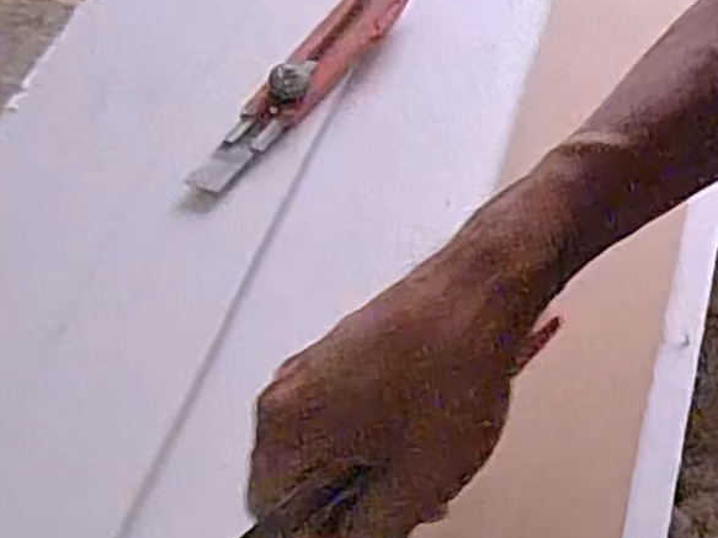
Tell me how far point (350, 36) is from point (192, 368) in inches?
8.48

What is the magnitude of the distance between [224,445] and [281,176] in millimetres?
150

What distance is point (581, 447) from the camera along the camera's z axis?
404 millimetres

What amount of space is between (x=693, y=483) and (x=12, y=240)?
37.0 cm

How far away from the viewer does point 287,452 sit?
30.3cm

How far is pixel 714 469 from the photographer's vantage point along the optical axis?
437mm

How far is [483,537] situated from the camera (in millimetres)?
386

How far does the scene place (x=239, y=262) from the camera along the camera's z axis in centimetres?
47.6

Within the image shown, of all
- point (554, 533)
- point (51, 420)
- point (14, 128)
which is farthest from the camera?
point (14, 128)

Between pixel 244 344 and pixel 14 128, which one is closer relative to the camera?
pixel 244 344

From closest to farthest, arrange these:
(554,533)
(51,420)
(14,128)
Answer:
(554,533) → (51,420) → (14,128)

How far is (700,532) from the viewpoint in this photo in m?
0.419

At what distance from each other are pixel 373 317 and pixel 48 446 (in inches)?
8.18

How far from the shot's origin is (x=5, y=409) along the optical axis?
446 mm

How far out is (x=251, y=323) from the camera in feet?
1.501

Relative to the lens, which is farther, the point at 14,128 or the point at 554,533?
the point at 14,128

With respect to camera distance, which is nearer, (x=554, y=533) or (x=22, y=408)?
(x=554, y=533)

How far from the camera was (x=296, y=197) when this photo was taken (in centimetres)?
49.4

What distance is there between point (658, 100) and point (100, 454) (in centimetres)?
28.9

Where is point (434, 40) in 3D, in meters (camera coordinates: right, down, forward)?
(0.047, -0.137, 0.559)

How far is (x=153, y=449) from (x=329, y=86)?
222 mm

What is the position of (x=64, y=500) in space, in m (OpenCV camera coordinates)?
(-0.130, 0.104, 0.416)

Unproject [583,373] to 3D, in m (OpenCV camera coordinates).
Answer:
(0.106, 0.049, 0.418)
